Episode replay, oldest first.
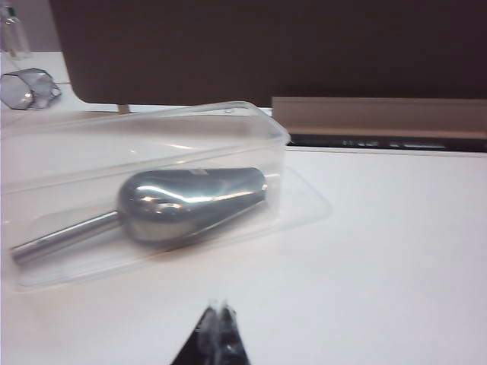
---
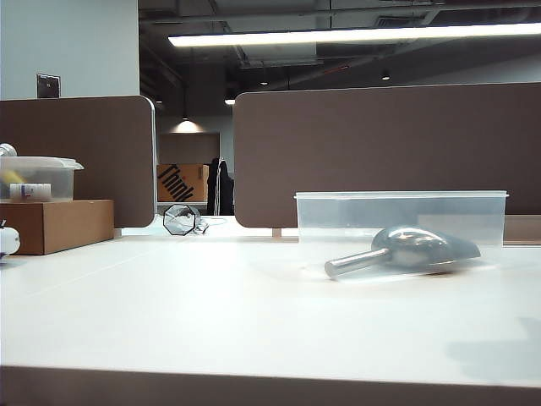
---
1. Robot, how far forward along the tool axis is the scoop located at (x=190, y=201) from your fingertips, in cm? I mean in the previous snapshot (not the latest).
22.8 cm
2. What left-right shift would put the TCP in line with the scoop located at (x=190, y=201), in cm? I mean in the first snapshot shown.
left 5.5 cm
